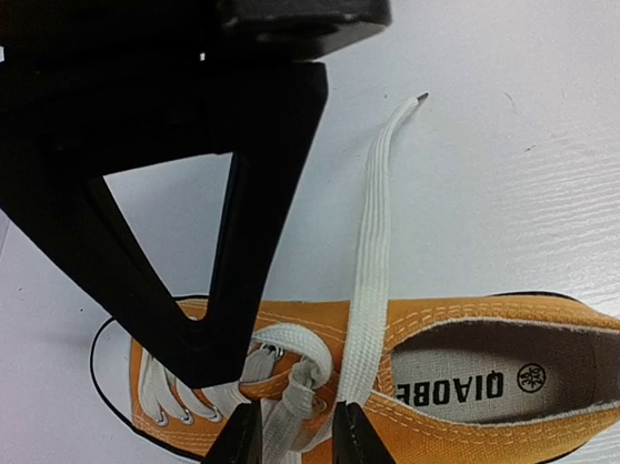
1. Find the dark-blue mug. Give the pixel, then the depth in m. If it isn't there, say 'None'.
None
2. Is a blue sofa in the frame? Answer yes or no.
no
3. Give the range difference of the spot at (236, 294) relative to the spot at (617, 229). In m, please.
-0.055 metres
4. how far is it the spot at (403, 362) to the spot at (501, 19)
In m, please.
0.221 metres
